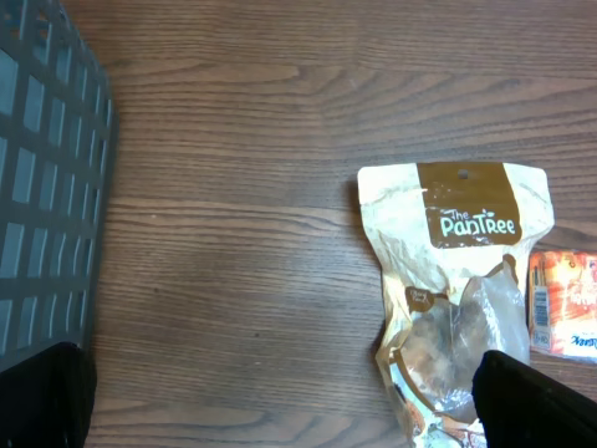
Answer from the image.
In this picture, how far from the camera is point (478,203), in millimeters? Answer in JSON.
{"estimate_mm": 291}
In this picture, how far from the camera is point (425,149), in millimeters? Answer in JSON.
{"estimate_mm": 340}
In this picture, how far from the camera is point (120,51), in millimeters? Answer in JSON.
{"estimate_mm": 347}
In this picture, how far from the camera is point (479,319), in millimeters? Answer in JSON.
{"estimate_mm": 281}
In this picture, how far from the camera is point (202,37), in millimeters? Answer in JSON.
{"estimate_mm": 349}
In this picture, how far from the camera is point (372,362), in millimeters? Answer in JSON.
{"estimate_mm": 319}
